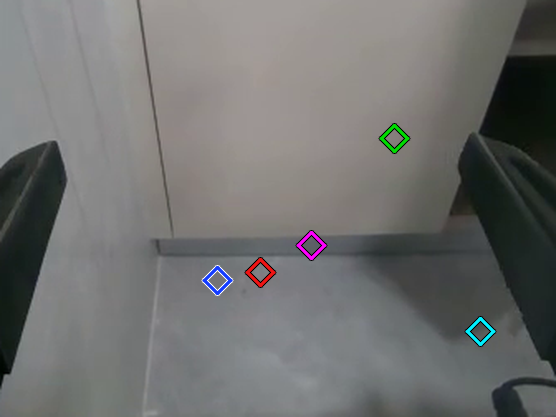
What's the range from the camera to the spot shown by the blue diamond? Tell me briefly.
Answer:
Looks like 86.9cm.
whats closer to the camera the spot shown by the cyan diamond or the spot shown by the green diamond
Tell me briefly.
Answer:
the spot shown by the green diamond
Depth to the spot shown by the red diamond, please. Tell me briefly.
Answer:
About 88.5cm from the camera.
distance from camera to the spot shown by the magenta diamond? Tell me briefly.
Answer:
Around 90.9cm.
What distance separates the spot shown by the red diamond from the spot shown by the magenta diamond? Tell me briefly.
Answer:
9.7cm or so.
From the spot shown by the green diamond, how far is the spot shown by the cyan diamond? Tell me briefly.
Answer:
Best guess: 34.5cm.
